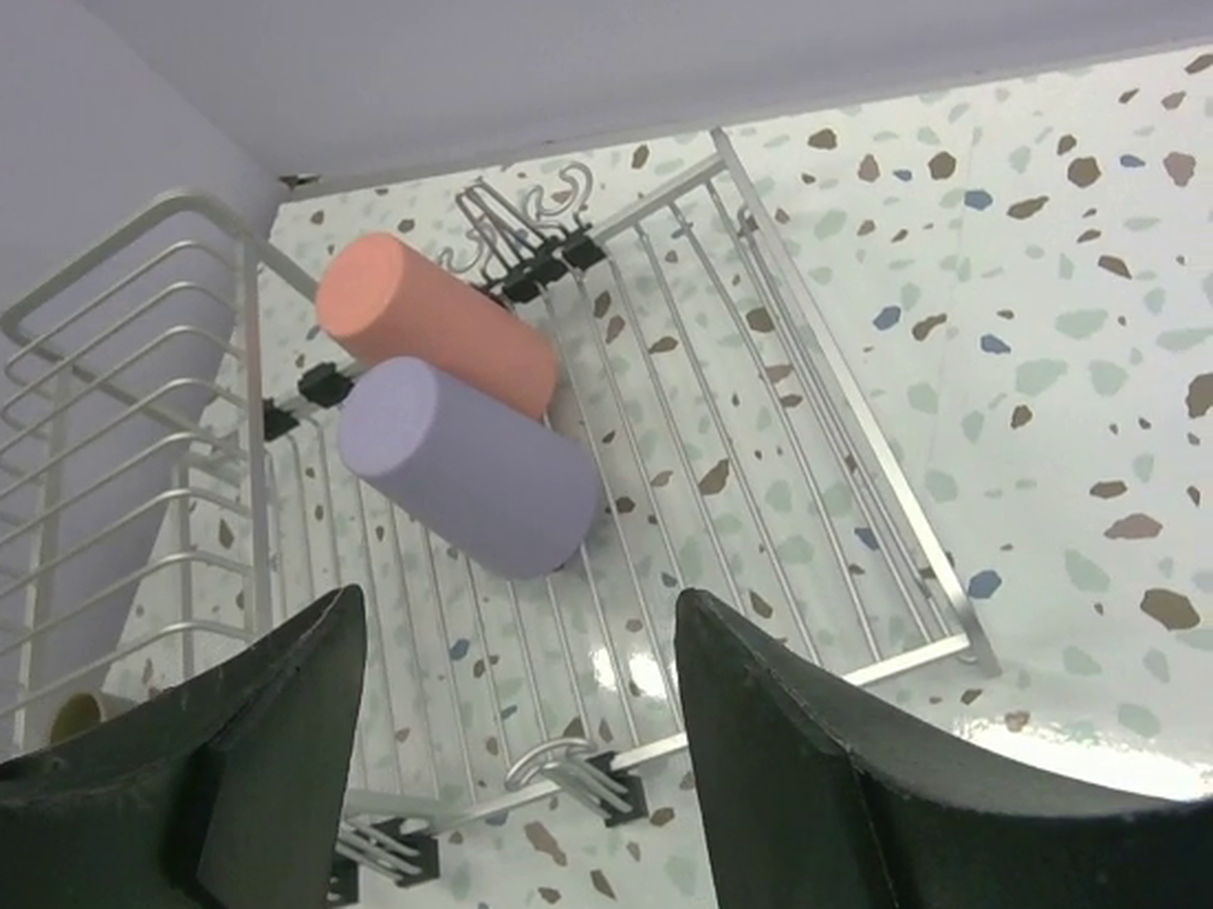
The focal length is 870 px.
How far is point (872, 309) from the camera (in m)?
0.48
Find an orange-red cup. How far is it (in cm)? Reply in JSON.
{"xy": [388, 304], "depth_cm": 42.2}
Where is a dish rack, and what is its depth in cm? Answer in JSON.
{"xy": [756, 483], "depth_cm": 48.0}
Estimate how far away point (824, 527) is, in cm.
45.1
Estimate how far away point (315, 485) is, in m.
0.66
